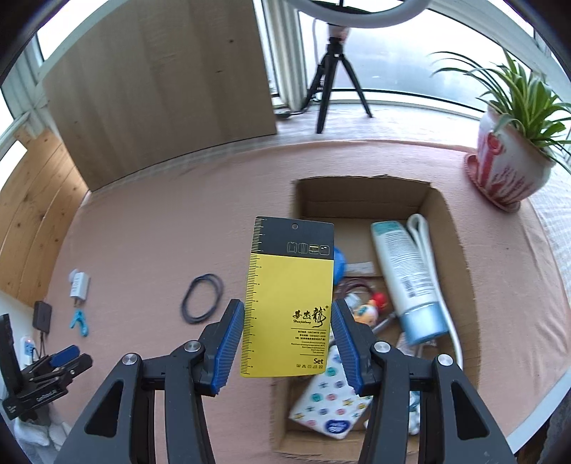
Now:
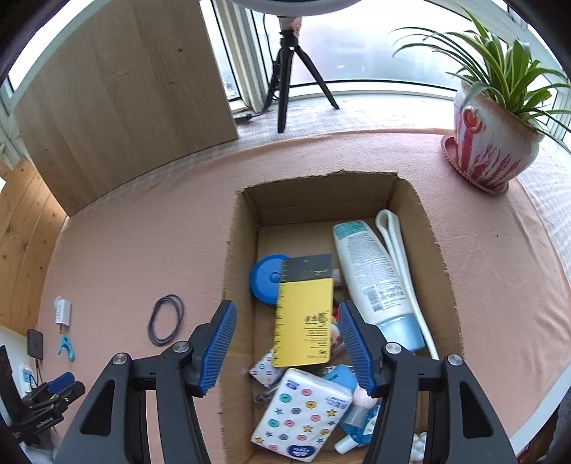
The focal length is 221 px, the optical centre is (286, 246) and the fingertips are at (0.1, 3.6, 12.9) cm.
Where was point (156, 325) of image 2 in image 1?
[191, 303]
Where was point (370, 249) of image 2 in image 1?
[405, 245]
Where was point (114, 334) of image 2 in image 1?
[138, 311]
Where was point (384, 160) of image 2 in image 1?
[413, 170]
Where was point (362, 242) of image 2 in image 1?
[398, 239]
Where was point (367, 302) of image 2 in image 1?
[403, 289]
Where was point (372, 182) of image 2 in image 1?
[408, 188]
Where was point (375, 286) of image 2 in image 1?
[409, 276]
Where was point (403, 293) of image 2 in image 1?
[432, 284]
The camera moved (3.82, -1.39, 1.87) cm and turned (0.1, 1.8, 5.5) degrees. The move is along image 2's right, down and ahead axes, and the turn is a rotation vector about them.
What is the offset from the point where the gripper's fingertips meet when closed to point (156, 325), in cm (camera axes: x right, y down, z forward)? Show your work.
Match in image 1: (191, 303)
Lens distortion: too large to triangulate
Depth ≈ 21.0 cm
Right of the camera ≈ -14.9 cm
Down from the camera ≈ 9.0 cm
Offset = (right, down, depth) - fingertips = (-14.9, 9.0, 21.0) - (0.1, 3.6, 12.9) = (-15.0, 5.4, 8.1) cm
Would the fingertips close on that exact spot? no
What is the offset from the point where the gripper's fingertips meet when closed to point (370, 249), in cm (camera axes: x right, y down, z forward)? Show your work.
Match in image 1: (405, 245)
Lens distortion: too large to triangulate
Depth ≈ 18.2 cm
Right of the camera ≈ 7.3 cm
Down from the camera ≈ 0.2 cm
Offset = (right, down, depth) - fingertips = (7.3, 0.2, 18.2) - (0.1, 3.6, 12.9) = (7.2, -3.4, 5.3) cm
Would the fingertips close on that exact spot? no
